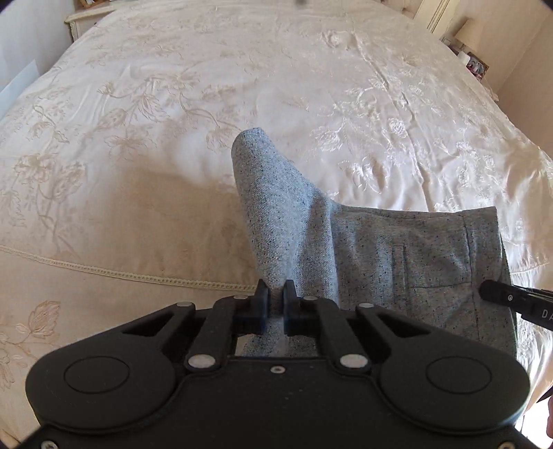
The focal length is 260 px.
Prompt: what is distance of the point at x=110, y=85 to the camera
Give it in centimeters. Number only.
Response: 34.0

Prompt: what is distance of the point at x=233, y=201 to the camera
Give it in centimeters. Number only.
Response: 28.5

Prompt: what is distance of the point at x=196, y=276 to the camera
Give it in centimeters. Number only.
Response: 23.4

Prompt: what is distance of the point at x=163, y=214 to the camera
Give it in centimeters. Number only.
Response: 25.6

Prompt: what is distance of the point at x=355, y=48 to the camera
Give it in centimeters. Number only.
Response: 67.7

